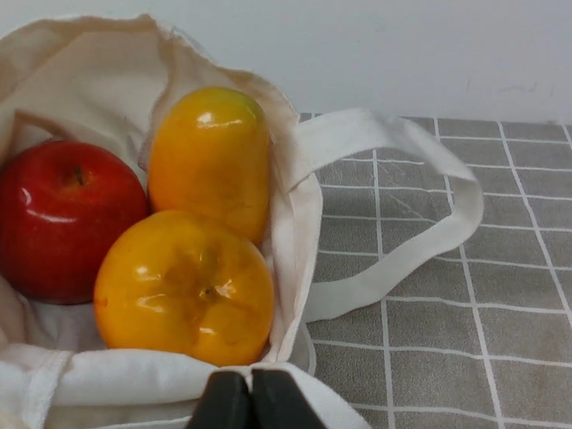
Distance of point (194, 25) from the lens, in inches?

19in

Point (452, 103) from point (557, 190), distance, in inches?

4in

What's the distance from my viewpoint to point (476, 359), in inches?

12in

Tell which is farther away: point (526, 271) or point (39, 7).

point (39, 7)

the depth at point (310, 18), in inches?

19in

Distance from camera: which is greater, point (452, 103) or point (557, 190)?

point (452, 103)

How far apart, point to point, are point (310, 18) and point (194, 25), in inches?

3in

